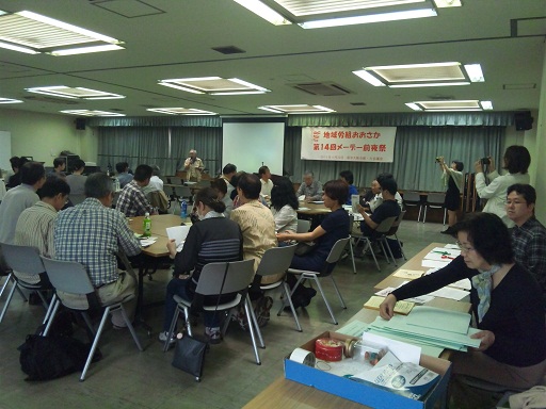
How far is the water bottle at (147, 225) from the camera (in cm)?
414.1
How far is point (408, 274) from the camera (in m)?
2.89
